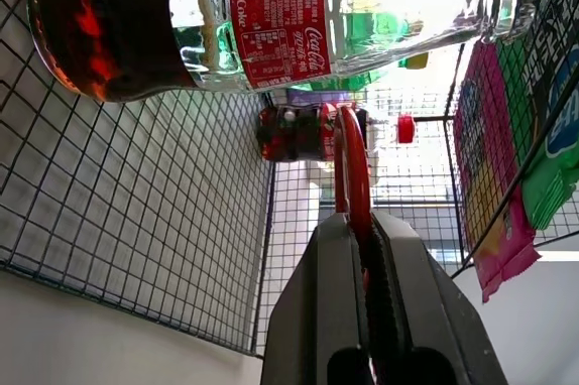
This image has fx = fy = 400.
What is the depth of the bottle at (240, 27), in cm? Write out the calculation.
True size ~ 17.2 cm
Edge pixels: (31, 27), (527, 27)
Apparent size = 527 - 31 = 496 px
Depth = focal length * true size / apparent size = 400 * 17.2 / 496 = 13.9 cm
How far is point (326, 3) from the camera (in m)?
0.126
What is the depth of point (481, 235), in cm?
33.1
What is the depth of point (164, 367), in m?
0.225
